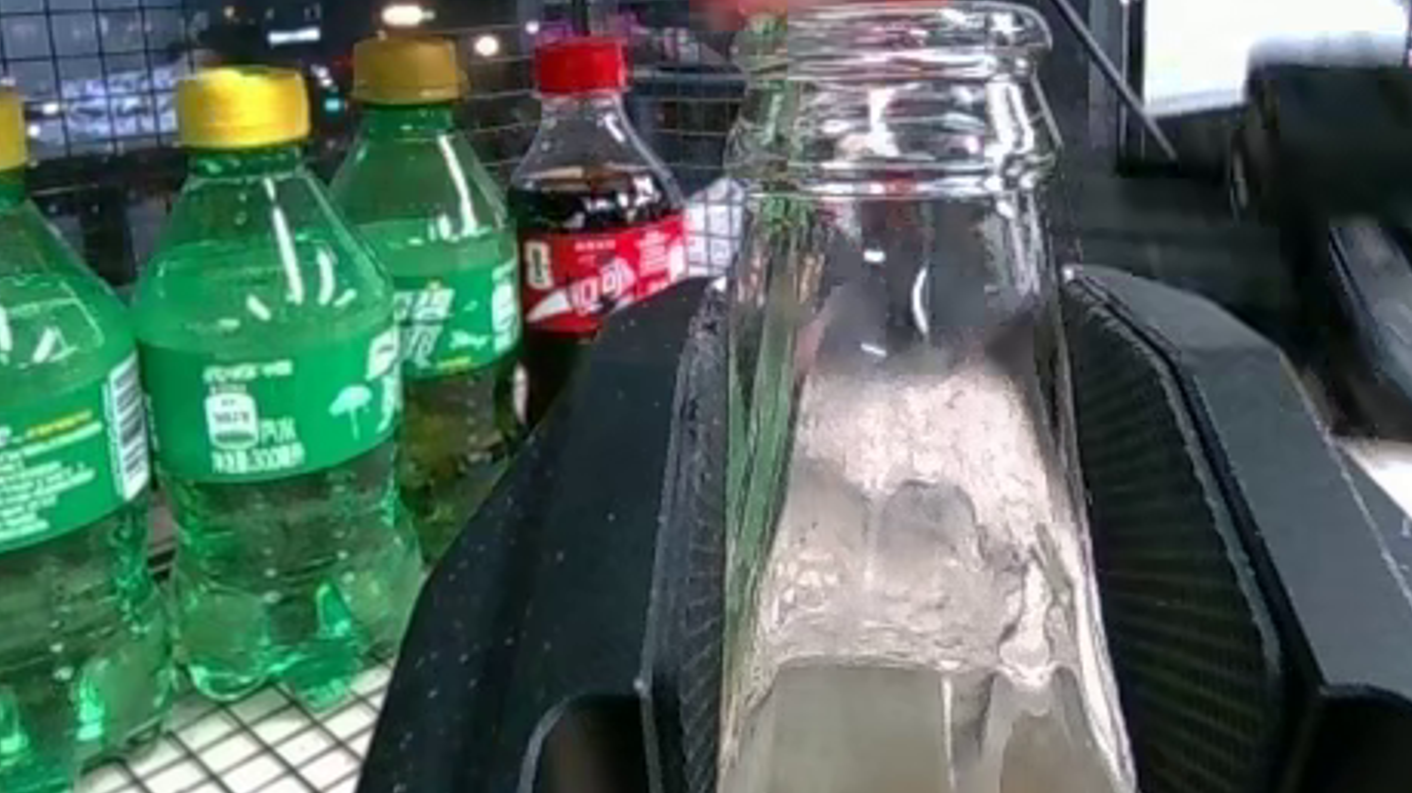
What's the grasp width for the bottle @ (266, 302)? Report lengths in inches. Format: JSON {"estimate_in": 2.3}
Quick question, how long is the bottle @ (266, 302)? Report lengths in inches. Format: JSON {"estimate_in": 6.6}
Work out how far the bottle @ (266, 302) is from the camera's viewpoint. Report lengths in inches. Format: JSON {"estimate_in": 11.7}
